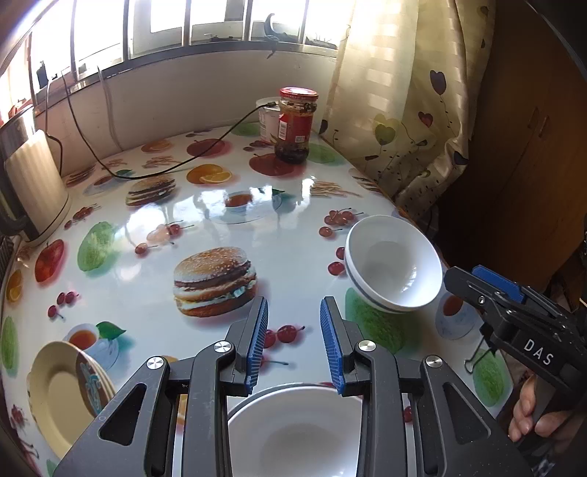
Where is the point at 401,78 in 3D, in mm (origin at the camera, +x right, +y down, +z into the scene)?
(232, -354, 336)

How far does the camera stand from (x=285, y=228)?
29.2cm

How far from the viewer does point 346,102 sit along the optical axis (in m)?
0.444

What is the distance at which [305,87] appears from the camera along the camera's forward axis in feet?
1.611

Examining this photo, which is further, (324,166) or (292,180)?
(324,166)

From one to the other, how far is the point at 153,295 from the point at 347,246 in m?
0.210

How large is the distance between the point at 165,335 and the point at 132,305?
0.055 m

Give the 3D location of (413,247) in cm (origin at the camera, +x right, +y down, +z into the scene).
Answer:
(13.9, 0.1, 23.0)

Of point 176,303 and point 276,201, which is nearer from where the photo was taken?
point 176,303

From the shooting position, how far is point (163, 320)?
19.4 cm

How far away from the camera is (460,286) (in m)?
0.121

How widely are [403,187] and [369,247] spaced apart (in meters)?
0.378

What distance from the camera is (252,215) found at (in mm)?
300

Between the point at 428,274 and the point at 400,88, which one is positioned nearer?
the point at 428,274

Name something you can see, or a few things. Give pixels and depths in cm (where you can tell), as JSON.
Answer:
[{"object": "fruit-printed table", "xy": [147, 226], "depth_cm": 26.5}, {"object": "red-lidded jar", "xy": [296, 125], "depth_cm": 33.8}, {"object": "binder clip", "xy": [476, 358]}, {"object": "kettle", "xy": [29, 183]}, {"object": "black cable", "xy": [164, 168]}, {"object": "curtain", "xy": [396, 109], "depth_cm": 39.0}]

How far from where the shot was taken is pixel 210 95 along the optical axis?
0.417 m

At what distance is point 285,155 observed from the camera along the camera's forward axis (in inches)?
15.28

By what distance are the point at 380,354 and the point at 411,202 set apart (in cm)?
53.7
